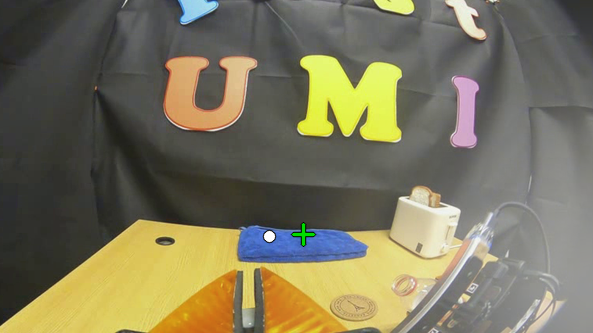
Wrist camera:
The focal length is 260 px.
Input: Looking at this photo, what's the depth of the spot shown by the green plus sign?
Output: ~67.4 cm.
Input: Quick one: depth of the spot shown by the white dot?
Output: ~63.1 cm.
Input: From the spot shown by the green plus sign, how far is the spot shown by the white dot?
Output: ~9.9 cm.
